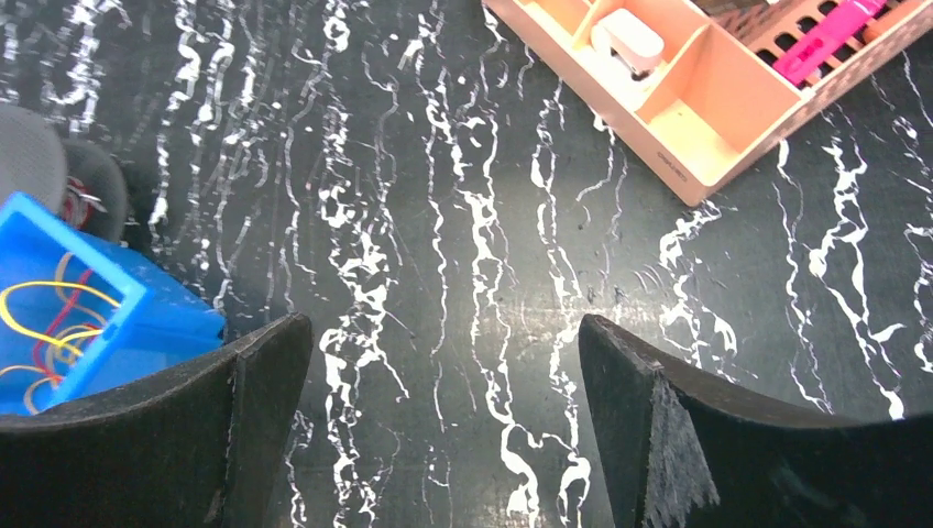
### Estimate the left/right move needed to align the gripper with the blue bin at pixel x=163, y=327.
It comes to 21.8 cm left.

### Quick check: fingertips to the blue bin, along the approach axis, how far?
Approx. 11.4 cm.

